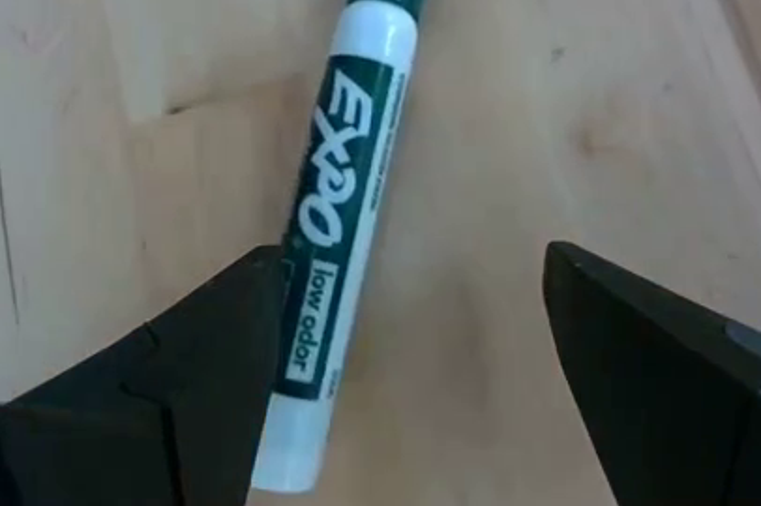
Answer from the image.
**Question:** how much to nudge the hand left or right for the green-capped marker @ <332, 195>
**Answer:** Maybe 1.7 cm to the left.

